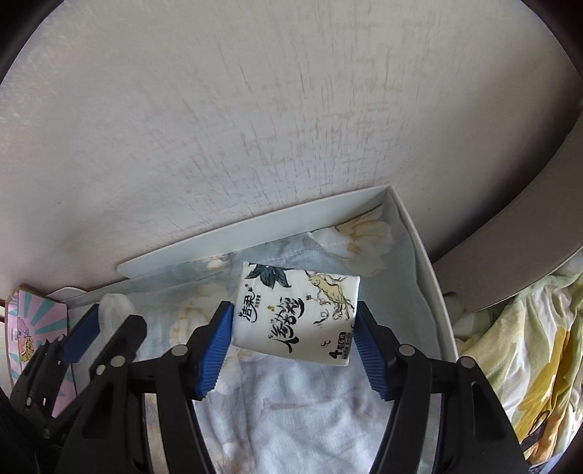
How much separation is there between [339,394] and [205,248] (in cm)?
18.3

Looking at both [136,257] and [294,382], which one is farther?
[136,257]

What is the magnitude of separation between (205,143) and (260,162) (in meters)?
0.063

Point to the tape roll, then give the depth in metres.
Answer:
(114, 310), 0.207 metres

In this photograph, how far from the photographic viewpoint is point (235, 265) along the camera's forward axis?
0.677 feet

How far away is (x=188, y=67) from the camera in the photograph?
11.8 centimetres

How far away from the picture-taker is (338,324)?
0.101m

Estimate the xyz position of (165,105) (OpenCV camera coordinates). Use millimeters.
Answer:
(-109, -122, 142)

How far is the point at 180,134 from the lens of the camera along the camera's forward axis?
0.569 ft

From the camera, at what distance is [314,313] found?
0.339 feet

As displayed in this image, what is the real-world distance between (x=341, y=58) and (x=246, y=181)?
6.49 inches

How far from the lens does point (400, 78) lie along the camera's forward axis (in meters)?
0.157

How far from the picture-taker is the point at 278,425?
0.471 feet

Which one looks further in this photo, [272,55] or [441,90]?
[441,90]

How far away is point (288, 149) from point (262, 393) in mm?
236

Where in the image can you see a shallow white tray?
(419,252)

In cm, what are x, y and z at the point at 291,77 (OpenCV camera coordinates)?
(0.0, -14.6, 15.1)

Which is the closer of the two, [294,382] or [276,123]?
[294,382]

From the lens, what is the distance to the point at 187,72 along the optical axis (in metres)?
0.122

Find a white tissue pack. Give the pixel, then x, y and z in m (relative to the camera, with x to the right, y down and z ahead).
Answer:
(297, 315), at (0.003, 0.033, 0.104)
